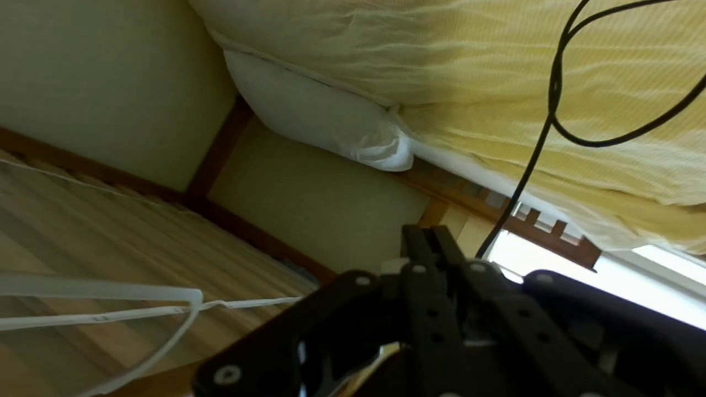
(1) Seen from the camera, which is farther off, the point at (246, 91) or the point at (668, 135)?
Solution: the point at (246, 91)
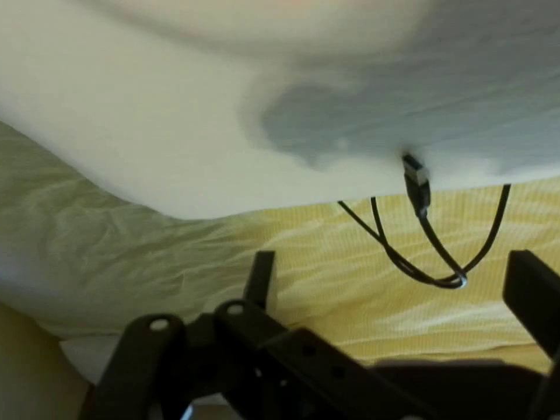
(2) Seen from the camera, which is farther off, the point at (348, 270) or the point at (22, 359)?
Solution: the point at (22, 359)
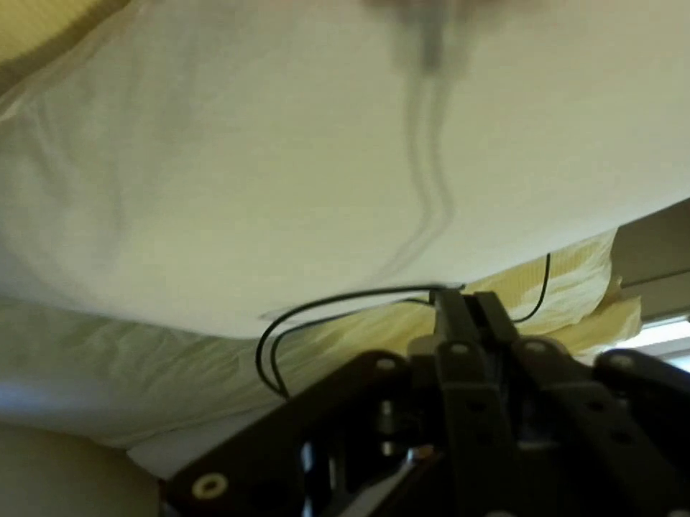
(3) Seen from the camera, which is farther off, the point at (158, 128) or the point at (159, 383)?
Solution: the point at (159, 383)
